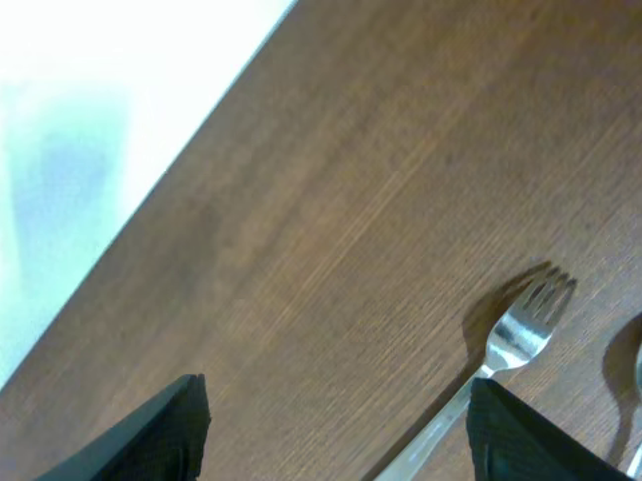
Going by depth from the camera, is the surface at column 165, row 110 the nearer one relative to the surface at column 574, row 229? no
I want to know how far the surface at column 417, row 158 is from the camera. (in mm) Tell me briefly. Maybe 274 millimetres.
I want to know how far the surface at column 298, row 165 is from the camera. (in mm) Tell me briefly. It's roughly 298 millimetres from the lens.
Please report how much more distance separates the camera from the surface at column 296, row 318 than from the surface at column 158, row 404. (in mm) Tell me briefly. It's 213 millimetres deeper.
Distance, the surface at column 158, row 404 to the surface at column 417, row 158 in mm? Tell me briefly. Close to 232 millimetres.
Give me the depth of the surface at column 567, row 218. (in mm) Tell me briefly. About 247 millimetres.
